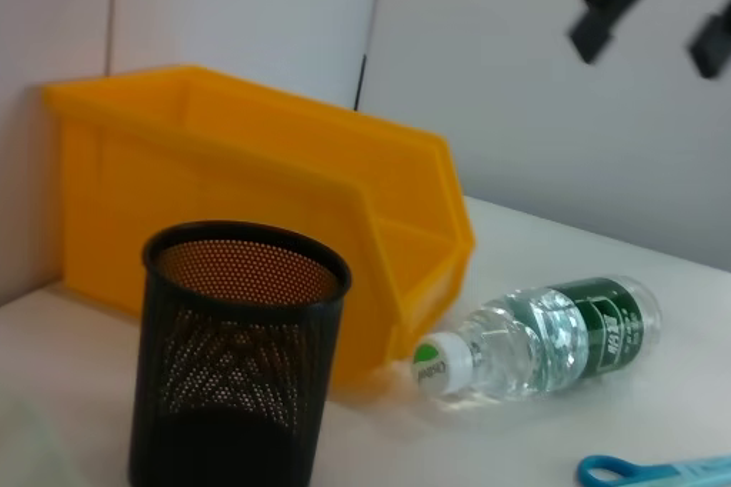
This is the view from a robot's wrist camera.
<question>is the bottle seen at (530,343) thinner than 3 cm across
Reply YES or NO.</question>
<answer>NO</answer>
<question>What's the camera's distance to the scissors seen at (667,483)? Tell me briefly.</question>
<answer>About 43.3 cm.</answer>
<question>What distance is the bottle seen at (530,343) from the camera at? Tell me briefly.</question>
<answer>Maybe 47.0 cm.</answer>
